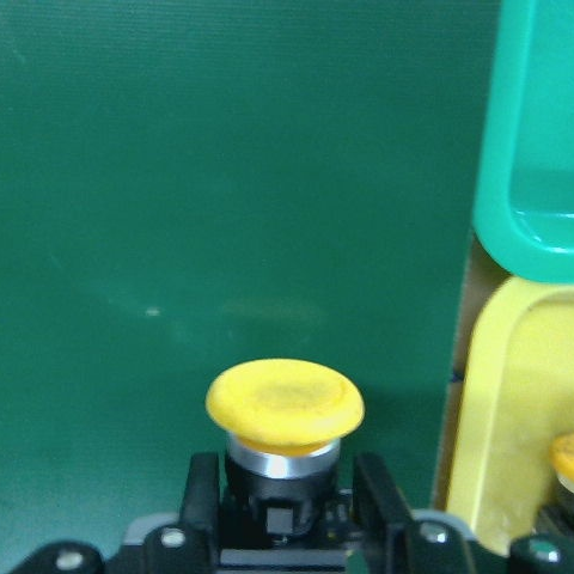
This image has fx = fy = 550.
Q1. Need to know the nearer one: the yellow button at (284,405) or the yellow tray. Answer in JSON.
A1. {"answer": "yellow button"}

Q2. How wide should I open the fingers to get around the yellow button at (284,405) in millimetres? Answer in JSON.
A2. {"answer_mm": 41}

